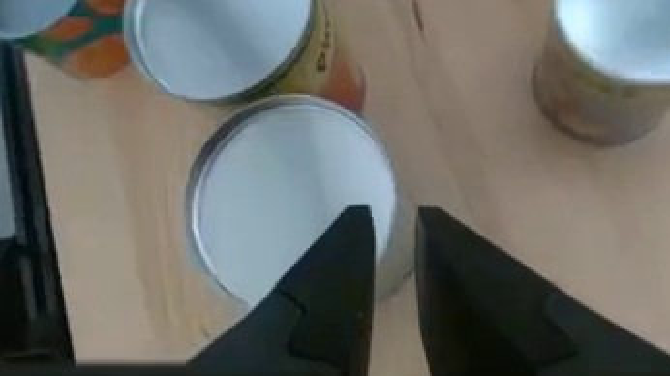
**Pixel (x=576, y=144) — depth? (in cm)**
About 31.3 cm.

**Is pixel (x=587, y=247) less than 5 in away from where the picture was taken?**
nope

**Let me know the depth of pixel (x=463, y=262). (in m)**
Its depth is about 0.082 m.

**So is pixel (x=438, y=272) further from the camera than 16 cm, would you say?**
nope

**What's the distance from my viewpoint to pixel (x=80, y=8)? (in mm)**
About 271 mm.

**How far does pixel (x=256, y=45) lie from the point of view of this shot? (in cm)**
About 20.7 cm.

